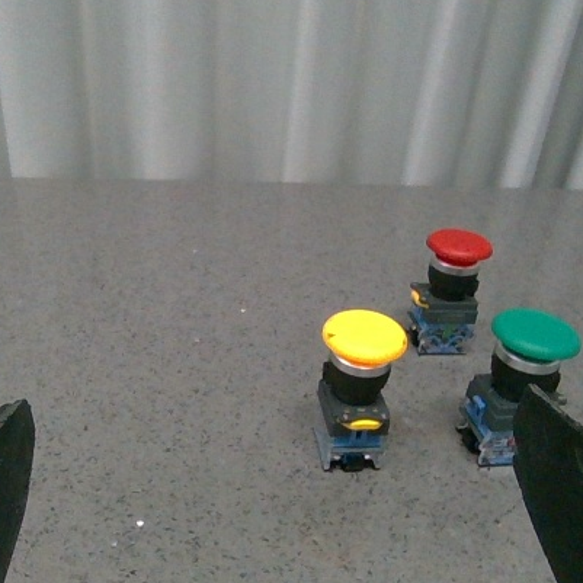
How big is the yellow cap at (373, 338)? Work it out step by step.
Real size ≈ 3.8 cm
Edge pixels: (323, 338), (406, 338)
Apparent size = 406 − 323 = 83 px
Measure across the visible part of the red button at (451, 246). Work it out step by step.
Real size ≈ 3.8 cm
Edge pixels: (426, 242), (492, 253)
Apparent size = √((492 − 426)² + (253 − 242)²) = 67 px
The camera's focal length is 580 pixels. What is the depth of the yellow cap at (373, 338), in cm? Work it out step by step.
Depth = focal length × real size / apparent size = 580 × 3.8 / 83 = 26.6 cm
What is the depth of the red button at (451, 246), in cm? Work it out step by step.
Depth = focal length × real size / apparent size = 580 × 3.8 / 67 = 32.9 cm
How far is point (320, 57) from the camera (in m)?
0.622
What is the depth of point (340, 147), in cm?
67.9
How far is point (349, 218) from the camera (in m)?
0.590
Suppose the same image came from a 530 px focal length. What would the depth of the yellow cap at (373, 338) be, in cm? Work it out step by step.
Depth = focal length × real size / apparent size = 530 × 3.8 / 83 = 24.3 cm
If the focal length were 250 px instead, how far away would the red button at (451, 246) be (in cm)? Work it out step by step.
Depth = focal length × real size / apparent size = 250 × 3.8 / 67 = 14.2 cm
